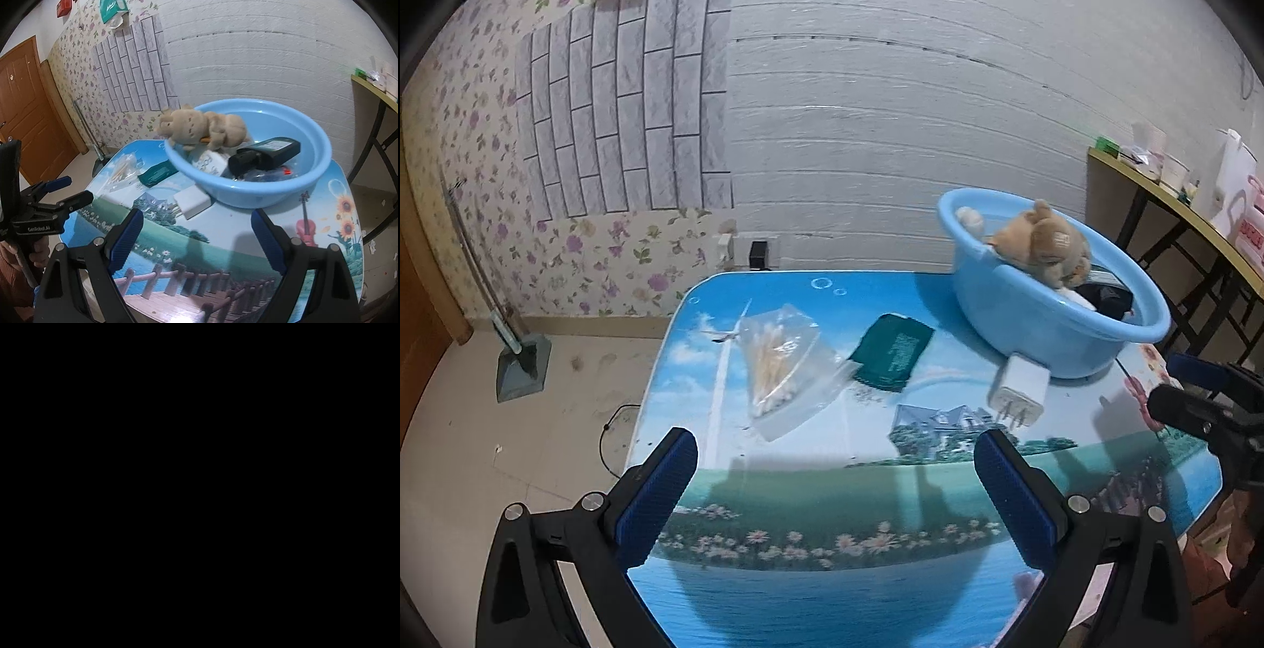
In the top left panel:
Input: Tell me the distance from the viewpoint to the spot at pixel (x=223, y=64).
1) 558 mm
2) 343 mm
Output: 1
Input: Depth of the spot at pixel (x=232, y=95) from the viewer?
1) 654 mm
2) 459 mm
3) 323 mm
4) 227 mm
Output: 1
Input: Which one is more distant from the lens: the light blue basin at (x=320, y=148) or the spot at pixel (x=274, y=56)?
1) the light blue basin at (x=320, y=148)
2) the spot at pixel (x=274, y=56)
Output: 2
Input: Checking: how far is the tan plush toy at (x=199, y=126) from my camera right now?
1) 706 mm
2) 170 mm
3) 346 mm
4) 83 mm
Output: 2
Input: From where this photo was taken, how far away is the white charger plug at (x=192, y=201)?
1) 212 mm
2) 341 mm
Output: 1
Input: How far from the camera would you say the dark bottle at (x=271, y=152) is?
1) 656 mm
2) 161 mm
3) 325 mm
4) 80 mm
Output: 2
